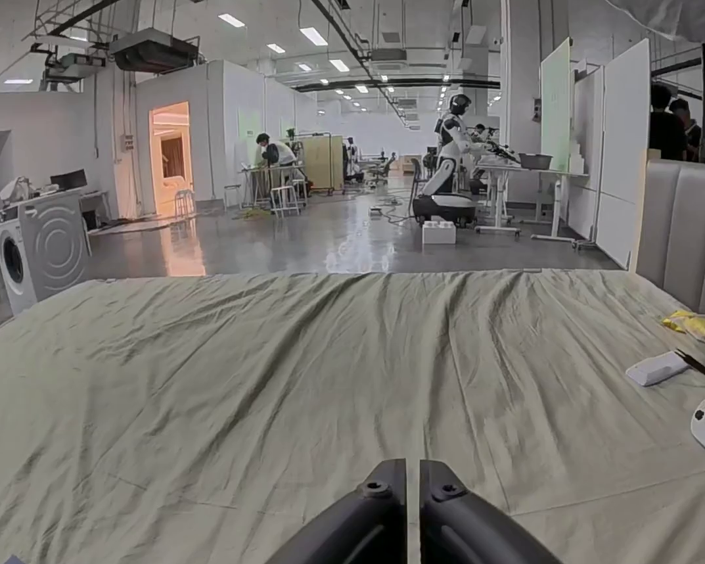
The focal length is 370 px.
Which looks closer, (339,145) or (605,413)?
(605,413)

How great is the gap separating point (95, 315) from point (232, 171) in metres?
6.627

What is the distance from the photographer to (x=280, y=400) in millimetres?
500

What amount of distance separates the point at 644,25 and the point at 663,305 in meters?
0.879

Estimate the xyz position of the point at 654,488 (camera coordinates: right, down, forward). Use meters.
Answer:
(0.312, 0.220, 0.263)

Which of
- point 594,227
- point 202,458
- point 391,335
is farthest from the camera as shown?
point 594,227

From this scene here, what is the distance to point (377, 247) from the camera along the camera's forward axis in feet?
12.064

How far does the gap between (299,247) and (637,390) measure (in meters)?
3.693

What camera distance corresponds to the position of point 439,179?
4075mm

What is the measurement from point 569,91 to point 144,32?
6.663m

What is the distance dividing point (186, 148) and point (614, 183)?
746.5 cm

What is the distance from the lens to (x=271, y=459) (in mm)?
393

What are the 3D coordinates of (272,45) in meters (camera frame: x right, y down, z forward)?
(-1.872, -4.992, 6.915)

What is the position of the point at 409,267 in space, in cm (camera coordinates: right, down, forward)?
(45.2, -12.1, 297.9)

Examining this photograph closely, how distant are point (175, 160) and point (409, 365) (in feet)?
26.576

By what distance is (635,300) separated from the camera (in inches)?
28.14

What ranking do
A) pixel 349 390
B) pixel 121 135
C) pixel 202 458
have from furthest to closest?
pixel 121 135 → pixel 349 390 → pixel 202 458

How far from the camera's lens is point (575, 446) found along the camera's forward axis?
35.3 cm

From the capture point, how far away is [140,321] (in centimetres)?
80.4

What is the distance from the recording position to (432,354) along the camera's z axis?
58.8 centimetres

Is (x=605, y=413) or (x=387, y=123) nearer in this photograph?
(x=605, y=413)

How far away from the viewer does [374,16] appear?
6587 millimetres

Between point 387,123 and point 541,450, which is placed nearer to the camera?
point 541,450
